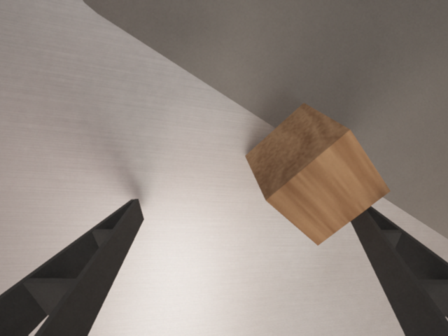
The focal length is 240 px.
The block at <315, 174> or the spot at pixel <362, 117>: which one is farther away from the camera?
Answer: That would be the spot at pixel <362, 117>.
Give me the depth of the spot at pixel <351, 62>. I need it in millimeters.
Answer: 100 millimeters or so.
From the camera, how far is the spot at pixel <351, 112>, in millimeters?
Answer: The spot at pixel <351, 112> sits about 111 millimeters away.
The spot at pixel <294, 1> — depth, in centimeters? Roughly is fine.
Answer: The depth is 9 centimeters.
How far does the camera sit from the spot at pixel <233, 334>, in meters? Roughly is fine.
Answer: 0.19 meters, roughly.
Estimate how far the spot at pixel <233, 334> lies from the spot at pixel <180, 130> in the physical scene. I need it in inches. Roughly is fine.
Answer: The distance is about 7 inches.
